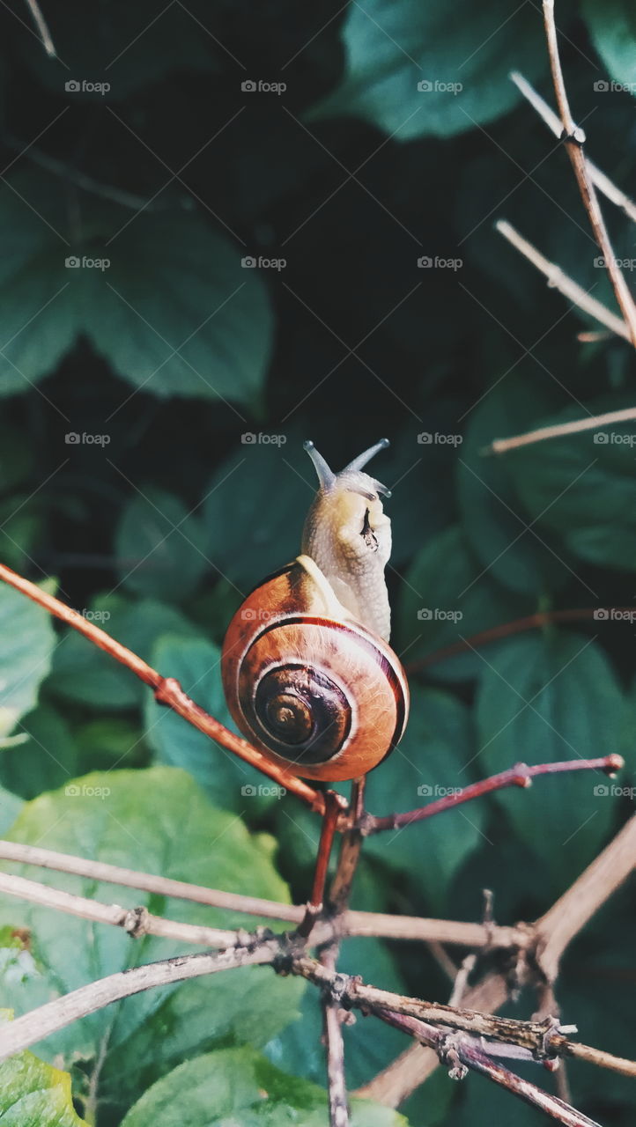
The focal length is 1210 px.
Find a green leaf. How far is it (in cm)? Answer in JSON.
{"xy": [551, 728], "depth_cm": 19.9}
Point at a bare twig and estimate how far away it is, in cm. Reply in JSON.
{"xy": [487, 787], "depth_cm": 13.1}
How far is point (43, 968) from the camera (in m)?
0.147
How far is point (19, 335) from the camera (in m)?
0.214
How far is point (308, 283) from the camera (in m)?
0.241
